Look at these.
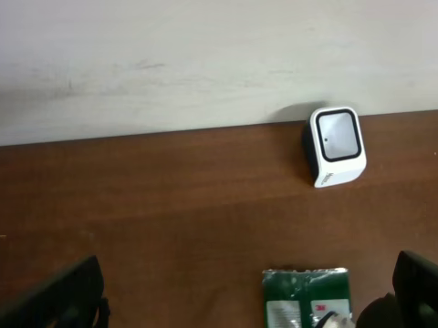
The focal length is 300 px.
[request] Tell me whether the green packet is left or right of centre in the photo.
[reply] Right
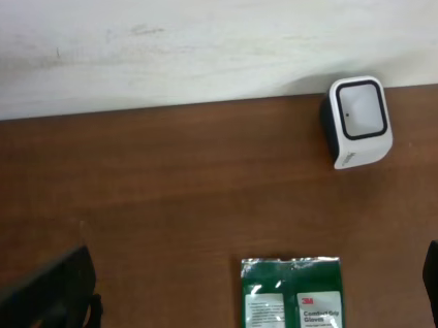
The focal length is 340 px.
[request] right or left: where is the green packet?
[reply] Right
